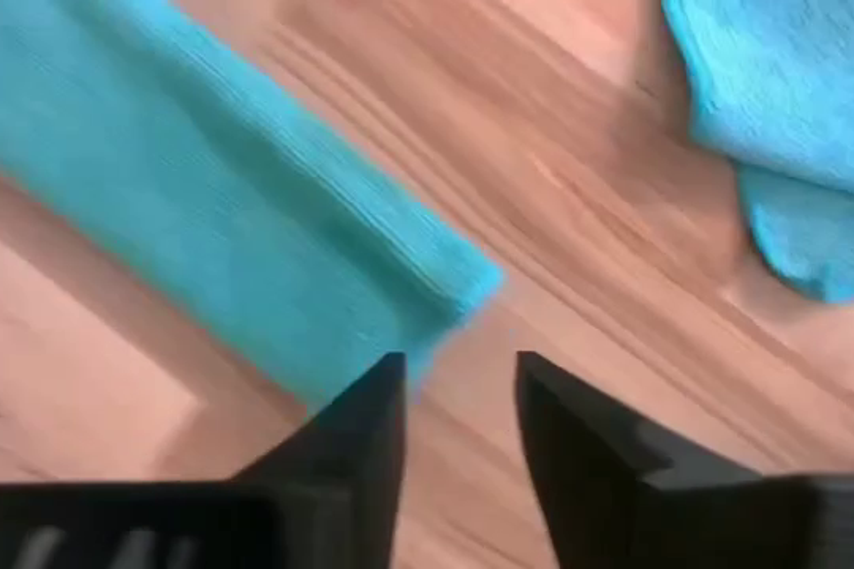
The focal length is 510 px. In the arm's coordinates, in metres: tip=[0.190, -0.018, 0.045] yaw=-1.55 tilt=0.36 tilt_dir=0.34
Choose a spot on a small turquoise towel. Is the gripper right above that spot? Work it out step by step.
Small turquoise towel: at (94, 94)
Spot straight below the gripper: (470, 339)
Gap right in the picture ≈ -0.124 m
Gap up in the picture ≈ 0.082 m
Picture right, in the arm's axes = (cos(yaw), sin(yaw)) = (cos(-1.55), sin(-1.55)) = (0.021, -1.000)
Picture up, in the arm's axes = (-sin(yaw), cos(yaw)) = (1.000, 0.021)
Move = gap right · picture right + gap up · picture up = -0.124 · (0.021, -1.000) + 0.082 · (1.000, 0.021) = (0.079, 0.126) m
Target = tip + move = (0.190, -0.018) + (0.079, 0.126) = (0.269, 0.108) m
Length of the move = √(0.079² + 0.126²) = 0.149 m
Lined up (within 0.02 m)? 0.149 ≥ 0.02, so no
